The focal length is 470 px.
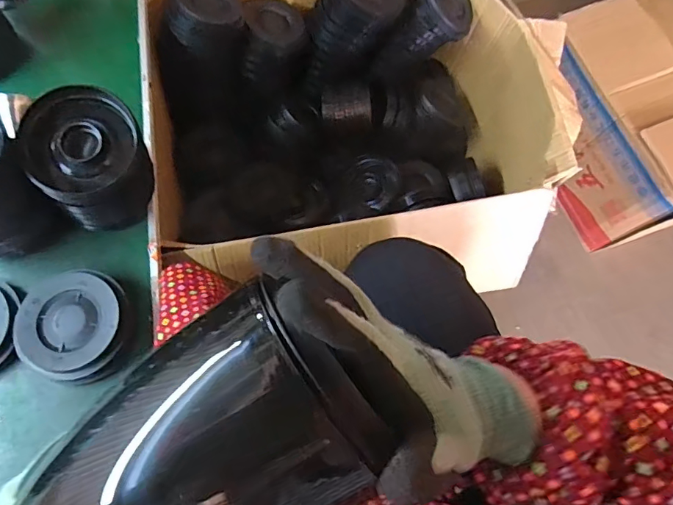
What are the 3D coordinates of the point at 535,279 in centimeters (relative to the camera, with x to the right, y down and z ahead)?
(57.1, 7.7, 140.6)

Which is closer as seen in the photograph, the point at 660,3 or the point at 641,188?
the point at 641,188

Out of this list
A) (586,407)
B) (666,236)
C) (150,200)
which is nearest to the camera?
(586,407)

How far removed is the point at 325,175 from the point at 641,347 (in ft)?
3.42

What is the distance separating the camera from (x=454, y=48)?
37.89 inches

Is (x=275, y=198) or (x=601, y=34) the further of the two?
(x=601, y=34)

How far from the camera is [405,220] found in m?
0.67

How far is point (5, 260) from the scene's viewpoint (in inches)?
21.62

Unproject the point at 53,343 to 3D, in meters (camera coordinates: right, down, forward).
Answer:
(-0.310, 0.099, 0.484)

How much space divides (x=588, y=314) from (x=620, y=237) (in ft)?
0.77

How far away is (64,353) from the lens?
1.588ft

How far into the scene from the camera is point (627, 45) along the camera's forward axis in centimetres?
128.4

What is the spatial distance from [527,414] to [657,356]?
133.6 centimetres

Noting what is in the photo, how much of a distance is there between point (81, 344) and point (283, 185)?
0.51 metres

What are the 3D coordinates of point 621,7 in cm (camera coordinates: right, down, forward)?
(73.0, -63.5, 126.4)

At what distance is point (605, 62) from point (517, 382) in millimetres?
1359

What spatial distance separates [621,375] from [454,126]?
0.68 meters

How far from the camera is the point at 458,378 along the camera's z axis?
278 millimetres

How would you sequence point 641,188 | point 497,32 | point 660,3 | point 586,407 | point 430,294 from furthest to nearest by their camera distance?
point 660,3 > point 641,188 > point 497,32 > point 430,294 > point 586,407

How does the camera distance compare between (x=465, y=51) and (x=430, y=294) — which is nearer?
(x=430, y=294)

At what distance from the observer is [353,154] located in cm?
87.6

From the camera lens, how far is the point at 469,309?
525mm

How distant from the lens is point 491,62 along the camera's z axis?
35.13 inches
